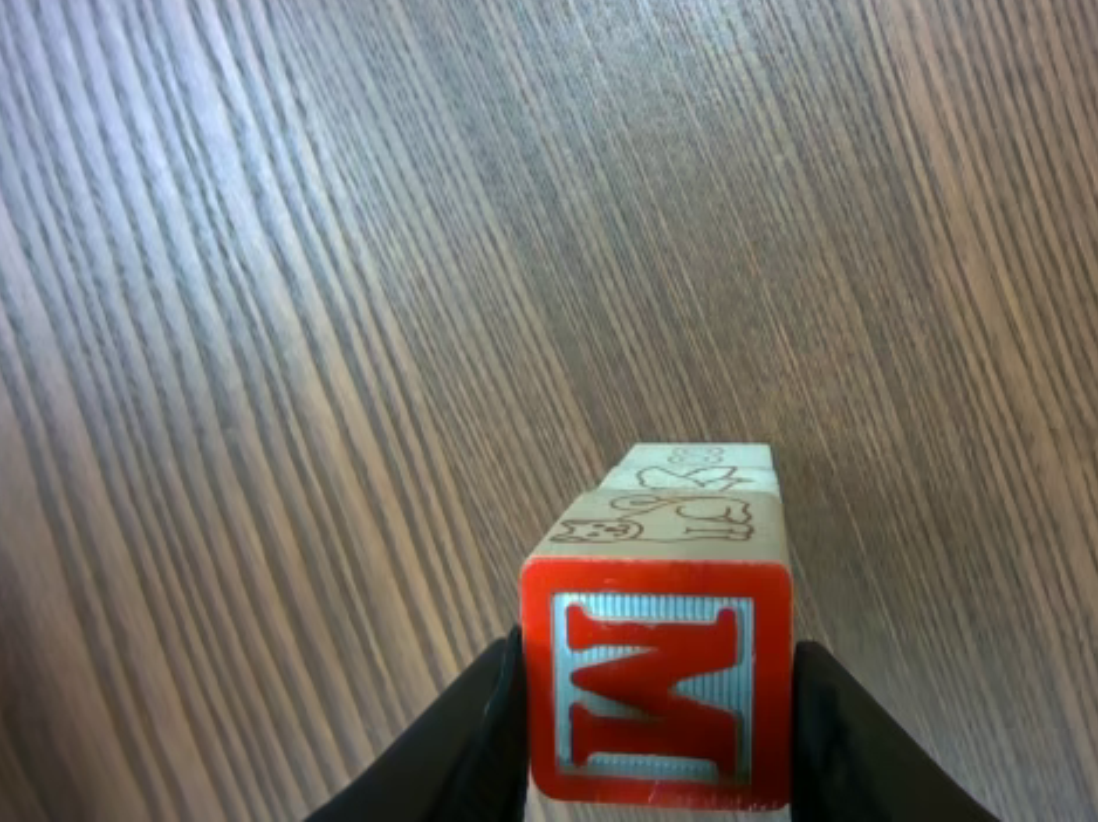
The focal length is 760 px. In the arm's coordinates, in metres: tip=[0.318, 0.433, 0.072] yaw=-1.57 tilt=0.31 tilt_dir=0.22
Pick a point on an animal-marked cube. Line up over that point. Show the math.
Animal-marked cube: at (654, 574)
Where the gripper would land: (658, 677)
Error right in the image ≈ 0.000 m
Error up in the image ≈ 0.016 m
Image right, in the arm's axes = (cos(yaw), sin(yaw)) = (cos(-1.57), sin(-1.57)) = (0.001, -1.000)
Image up, in the arm's axes = (-sin(yaw), cos(yaw)) = (1.000, 0.001)
Move = error right × image right + error up × image up = 0.000 × (0.001, -1.000) + 0.016 × (1.000, 0.001) = (0.016, 0.000) m
Goal = tip + move = (0.318, 0.433) + (0.016, 0.000) = (0.334, 0.433) m
Length of the move = √(0.016² + 0.000²) = 0.016 m
Lined up before moving (within 0.02 m)? 0.016 < 0.02, so yes
